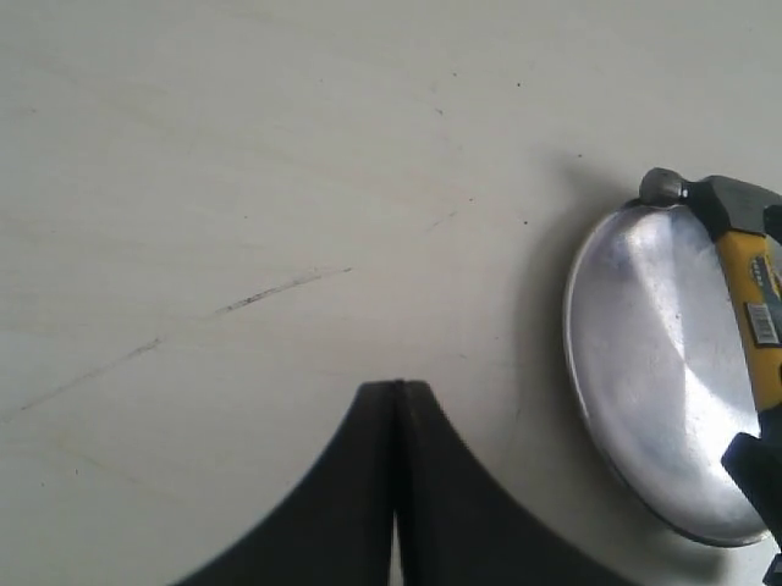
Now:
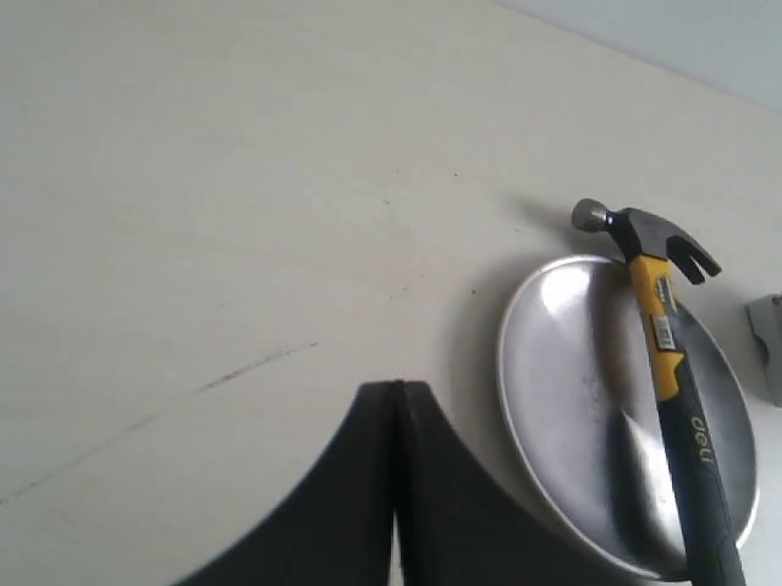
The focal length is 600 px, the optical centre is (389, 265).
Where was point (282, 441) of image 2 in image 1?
[310, 375]
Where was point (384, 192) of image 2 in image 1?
[438, 95]
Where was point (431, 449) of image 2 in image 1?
on the gripper
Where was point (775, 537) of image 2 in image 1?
out of view
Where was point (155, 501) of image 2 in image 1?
[168, 432]
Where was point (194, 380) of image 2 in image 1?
[215, 300]
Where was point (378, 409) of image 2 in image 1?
on the gripper
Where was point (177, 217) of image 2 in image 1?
[200, 105]
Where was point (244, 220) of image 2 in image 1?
[278, 115]
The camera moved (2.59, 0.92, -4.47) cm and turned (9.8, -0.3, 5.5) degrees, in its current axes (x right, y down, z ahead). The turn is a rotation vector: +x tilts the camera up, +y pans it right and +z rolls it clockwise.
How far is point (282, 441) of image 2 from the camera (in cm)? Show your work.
Match in image 1: (310, 375)
Lens distortion: small
Corrected for the turn = (310, 375) rotated by (-9.8, 0.3, -5.5) degrees = (326, 493)
Disparity in y = 493 - 441 = 52 px
Pixels from centre = 493 - 265 = 228 px
Depth = (focal length * move down - pixels from centre * move ahead) / disparity = (600 * 0.92 - 228 * (-4.47)) / 52 = (552 - (-1019.16)) / 52 = 1571.16 / 52 = 30.2 cm
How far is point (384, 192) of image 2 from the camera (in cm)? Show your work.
Match in image 1: (438, 95)
Lens distortion: small
Corrected for the turn = (438, 95) rotated by (-9.8, 0.3, -5.5) degrees = (428, 198)
Disparity in x = 428 - 384 = 44 px
Pixels from centre = 428 - 389 = 39 px
Depth = (focal length * move right - pixels from centre * move ahead) / disparity = (600 * 2.59 - 39 * (-4.47)) / 44 = (1554 - (-174.33)) / 44 = 1728.33 / 44 = 39.3 cm
